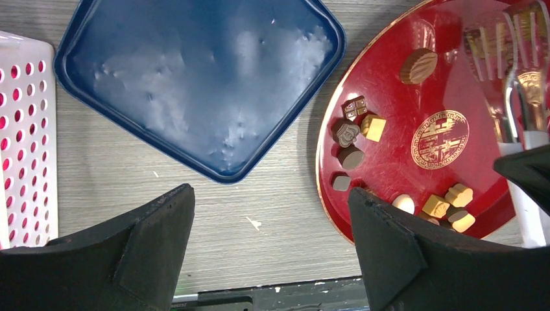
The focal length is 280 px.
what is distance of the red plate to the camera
Roughly 29.3 cm
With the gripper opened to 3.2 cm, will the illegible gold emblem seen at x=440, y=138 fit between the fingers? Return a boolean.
False
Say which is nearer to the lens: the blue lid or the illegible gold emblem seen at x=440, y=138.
The blue lid
